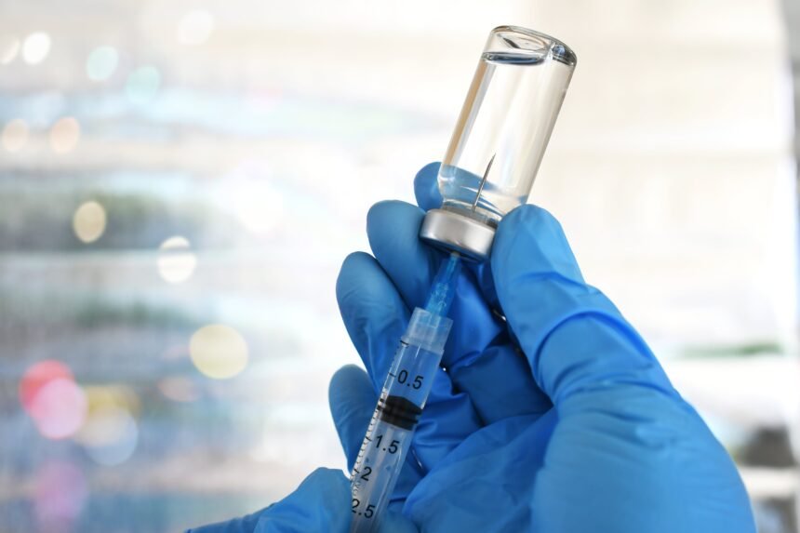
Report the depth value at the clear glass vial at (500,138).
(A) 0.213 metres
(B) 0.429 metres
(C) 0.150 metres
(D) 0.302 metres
(D)
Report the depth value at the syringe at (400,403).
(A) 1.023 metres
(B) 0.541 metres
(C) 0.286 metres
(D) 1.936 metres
(C)
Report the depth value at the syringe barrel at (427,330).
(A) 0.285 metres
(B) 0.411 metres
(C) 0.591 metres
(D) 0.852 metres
(A)
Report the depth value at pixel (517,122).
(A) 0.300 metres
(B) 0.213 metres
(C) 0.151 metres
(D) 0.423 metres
(A)
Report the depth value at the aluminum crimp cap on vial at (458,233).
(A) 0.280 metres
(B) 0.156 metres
(A)
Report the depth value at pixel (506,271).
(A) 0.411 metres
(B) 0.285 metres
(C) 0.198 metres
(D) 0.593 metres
(B)
